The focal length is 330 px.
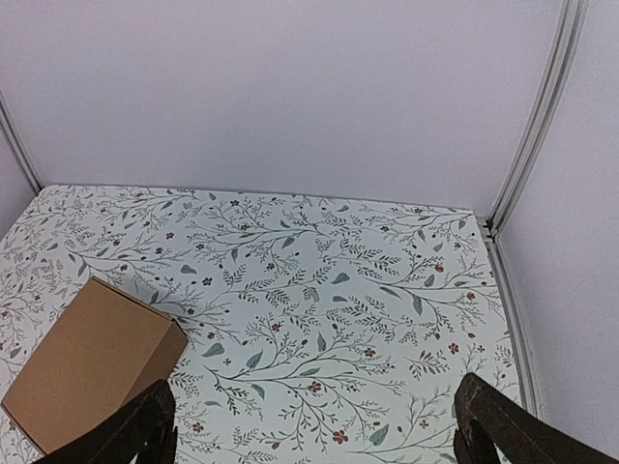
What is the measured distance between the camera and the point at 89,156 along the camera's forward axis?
65.2cm

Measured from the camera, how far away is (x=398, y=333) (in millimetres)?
453

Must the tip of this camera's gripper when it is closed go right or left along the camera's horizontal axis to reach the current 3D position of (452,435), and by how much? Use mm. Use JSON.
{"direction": "right", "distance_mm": 181}

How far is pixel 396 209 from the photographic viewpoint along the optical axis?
643 millimetres

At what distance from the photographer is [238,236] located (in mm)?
589

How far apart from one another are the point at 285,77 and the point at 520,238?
52.0 cm

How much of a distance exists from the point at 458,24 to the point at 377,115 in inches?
8.18

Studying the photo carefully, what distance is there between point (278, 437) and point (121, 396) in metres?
0.198

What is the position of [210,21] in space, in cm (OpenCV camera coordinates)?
(-16.0, -33.3, 43.8)

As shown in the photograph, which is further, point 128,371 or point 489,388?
point 128,371

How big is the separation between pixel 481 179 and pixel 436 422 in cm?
45.3

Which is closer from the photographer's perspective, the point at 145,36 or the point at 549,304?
the point at 549,304

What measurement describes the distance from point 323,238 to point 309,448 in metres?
0.352

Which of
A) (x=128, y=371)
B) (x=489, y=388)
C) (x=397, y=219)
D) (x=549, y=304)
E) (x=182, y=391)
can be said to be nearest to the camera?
(x=489, y=388)

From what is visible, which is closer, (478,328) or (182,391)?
(182,391)

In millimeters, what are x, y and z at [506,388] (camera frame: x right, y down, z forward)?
(281, 227, 380)

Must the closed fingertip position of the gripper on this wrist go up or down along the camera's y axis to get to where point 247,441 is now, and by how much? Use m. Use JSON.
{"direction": "down", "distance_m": 0.208}

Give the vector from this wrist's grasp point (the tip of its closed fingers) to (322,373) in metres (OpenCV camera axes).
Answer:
(0.015, 0.139, 0.319)

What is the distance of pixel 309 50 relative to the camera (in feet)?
1.522

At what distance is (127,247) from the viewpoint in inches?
22.26

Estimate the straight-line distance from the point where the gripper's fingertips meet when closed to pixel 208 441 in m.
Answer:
0.351

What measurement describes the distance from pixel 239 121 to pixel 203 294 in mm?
309

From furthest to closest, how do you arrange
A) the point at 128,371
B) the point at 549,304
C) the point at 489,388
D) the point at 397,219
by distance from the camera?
the point at 397,219
the point at 549,304
the point at 128,371
the point at 489,388

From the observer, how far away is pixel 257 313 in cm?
47.8

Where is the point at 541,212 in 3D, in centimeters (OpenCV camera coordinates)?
(40.4, -3.1, 48.1)

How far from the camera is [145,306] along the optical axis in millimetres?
408

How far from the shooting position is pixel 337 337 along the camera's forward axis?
0.451 metres
